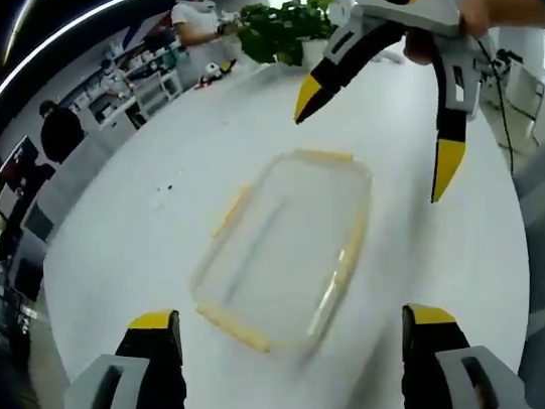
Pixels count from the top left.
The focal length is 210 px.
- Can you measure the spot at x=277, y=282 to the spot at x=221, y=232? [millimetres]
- Going straight from the spot at x=277, y=282 to the spot at x=221, y=232 covers 106 mm.
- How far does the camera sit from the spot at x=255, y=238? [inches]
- Along the camera's viewing axis, the spot at x=255, y=238 is 10.0 in out.
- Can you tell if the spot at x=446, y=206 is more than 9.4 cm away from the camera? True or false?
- true
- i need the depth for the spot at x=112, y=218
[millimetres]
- The spot at x=112, y=218 has a depth from the camera of 392 mm.
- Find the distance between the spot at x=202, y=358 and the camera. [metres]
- In camera coordinates, the spot at x=202, y=358 has a depth of 0.174 m.
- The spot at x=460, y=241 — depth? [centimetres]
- The camera is separated from the spot at x=460, y=241 by 16.9 cm.
